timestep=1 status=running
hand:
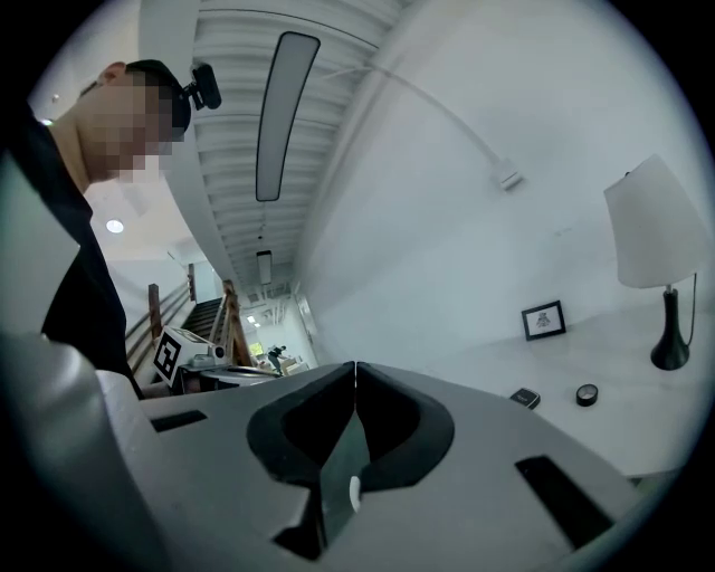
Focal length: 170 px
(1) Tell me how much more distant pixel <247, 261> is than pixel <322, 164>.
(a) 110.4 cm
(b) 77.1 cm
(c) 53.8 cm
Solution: a
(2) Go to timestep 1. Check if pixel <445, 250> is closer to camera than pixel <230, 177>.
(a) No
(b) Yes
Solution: b
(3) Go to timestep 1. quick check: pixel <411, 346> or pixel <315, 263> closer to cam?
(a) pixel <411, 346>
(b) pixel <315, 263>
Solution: a
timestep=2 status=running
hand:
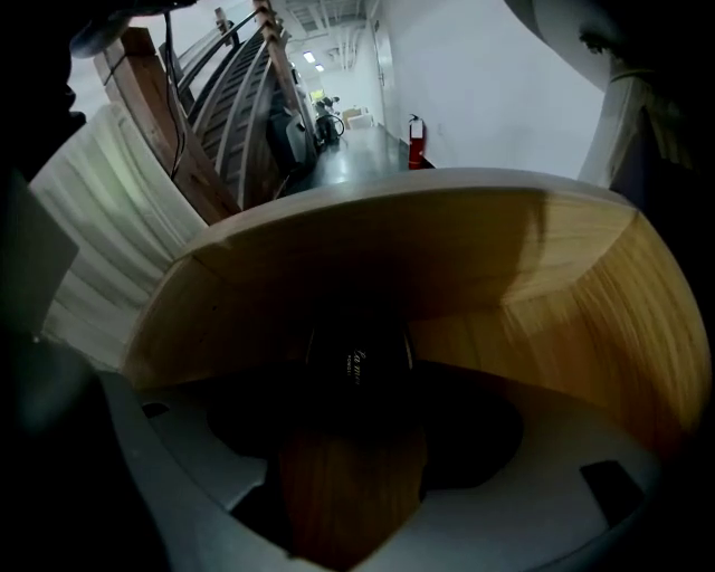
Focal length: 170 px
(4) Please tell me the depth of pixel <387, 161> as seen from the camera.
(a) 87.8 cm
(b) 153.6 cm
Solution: b
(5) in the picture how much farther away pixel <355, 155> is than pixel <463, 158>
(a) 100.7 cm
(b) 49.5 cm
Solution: a
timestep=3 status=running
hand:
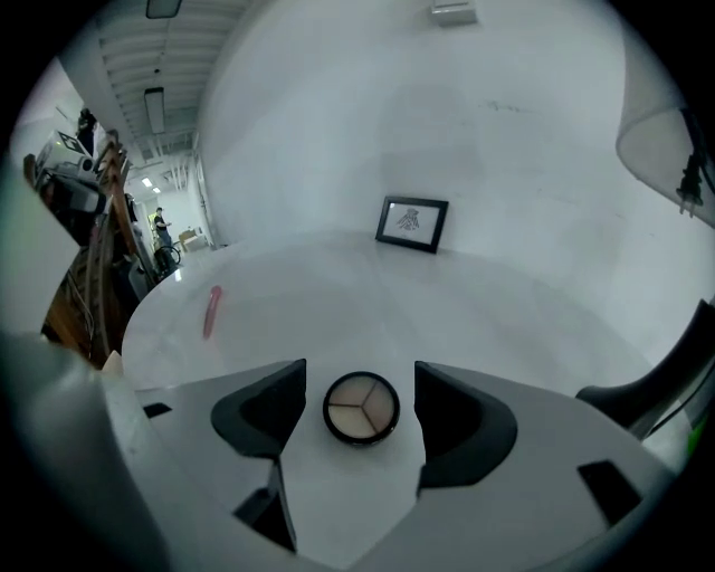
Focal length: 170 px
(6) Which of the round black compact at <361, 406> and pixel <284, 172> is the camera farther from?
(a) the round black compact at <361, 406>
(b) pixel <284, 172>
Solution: b
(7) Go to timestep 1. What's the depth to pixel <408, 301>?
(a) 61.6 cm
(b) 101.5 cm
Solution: b
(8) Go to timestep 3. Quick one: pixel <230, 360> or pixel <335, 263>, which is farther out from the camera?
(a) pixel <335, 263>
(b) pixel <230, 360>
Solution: a
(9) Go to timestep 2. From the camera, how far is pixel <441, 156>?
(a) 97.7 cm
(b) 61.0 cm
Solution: a
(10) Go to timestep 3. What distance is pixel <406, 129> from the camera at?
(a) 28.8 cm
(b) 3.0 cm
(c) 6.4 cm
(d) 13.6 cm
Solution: a
